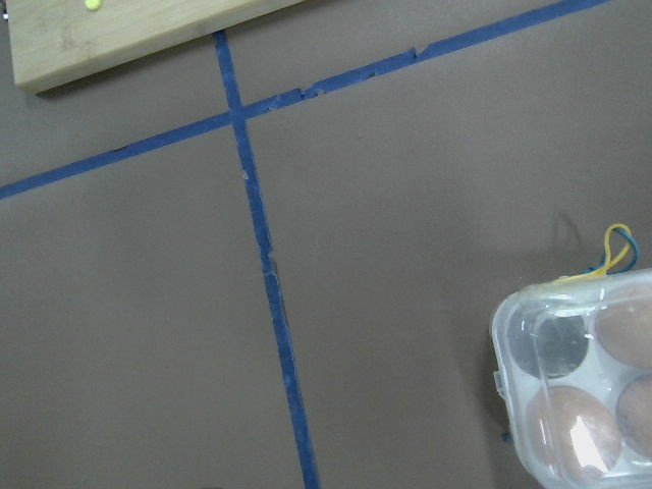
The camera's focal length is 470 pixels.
The real-world distance between the point at 6,79 and the point at 227,229 is approximately 0.232 m.
The distance from the camera to the point at 89,159 is 0.363 m.
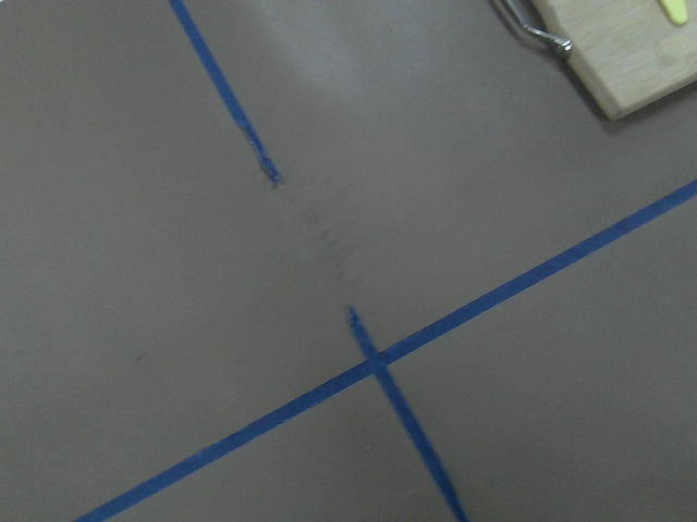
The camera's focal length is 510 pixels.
The real-world distance between the point at 602,471 and the point at 437,360 is approximately 0.124 m.
The distance from the camera to the point at 667,166 is 0.361 m.
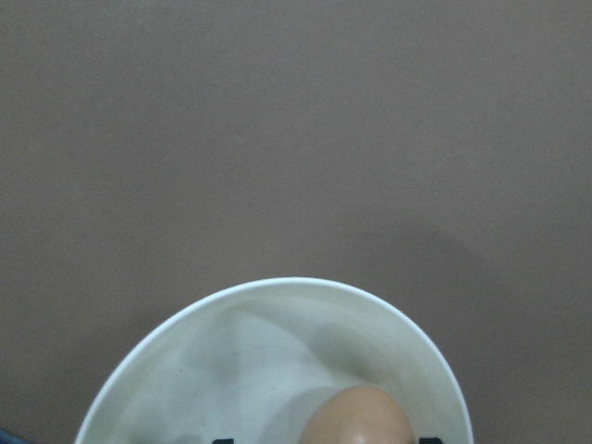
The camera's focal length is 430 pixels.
The real-world distance between the point at 345,264 and the point at 321,157 is approximately 0.046 m.
The distance from the camera to the point at 525,109 is 0.199 m.
